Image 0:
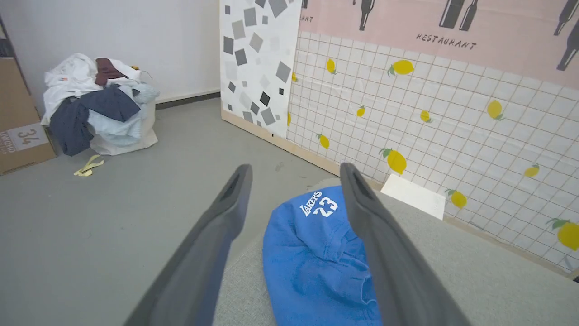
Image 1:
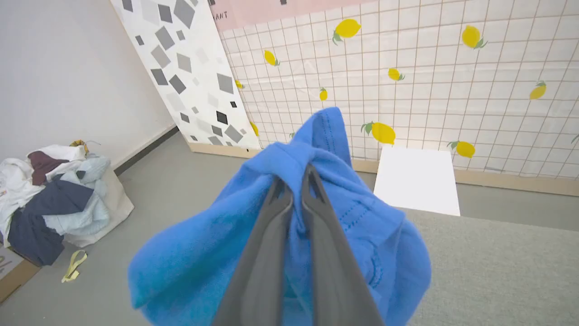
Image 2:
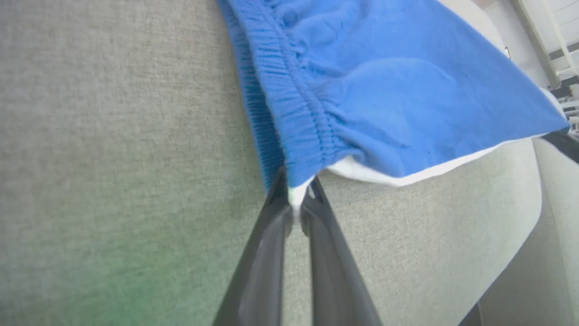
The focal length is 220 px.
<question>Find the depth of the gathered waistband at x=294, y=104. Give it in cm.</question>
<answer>Depth: 10.7 cm.</answer>
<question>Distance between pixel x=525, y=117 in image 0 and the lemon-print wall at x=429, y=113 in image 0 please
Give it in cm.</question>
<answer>It's about 26.2 cm.</answer>
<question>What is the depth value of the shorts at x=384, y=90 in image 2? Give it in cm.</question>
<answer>15.8 cm from the camera.</answer>
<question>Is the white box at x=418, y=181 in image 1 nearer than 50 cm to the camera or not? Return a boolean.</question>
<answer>False</answer>
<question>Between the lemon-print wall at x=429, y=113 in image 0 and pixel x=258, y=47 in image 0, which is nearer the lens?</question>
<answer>It looks like the lemon-print wall at x=429, y=113 in image 0 is nearer.</answer>
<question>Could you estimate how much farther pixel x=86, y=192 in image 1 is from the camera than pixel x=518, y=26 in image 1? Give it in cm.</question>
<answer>Pixel x=86, y=192 in image 1 is 35.5 cm farther back.</answer>
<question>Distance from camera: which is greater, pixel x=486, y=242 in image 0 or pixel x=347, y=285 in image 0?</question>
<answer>Pixel x=486, y=242 in image 0 lies farther out.</answer>
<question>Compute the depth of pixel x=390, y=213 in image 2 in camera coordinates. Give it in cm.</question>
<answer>The camera is 16.4 cm from pixel x=390, y=213 in image 2.</answer>
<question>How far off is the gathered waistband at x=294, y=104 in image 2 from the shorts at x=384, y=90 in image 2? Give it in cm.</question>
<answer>I get 8.6 cm.</answer>
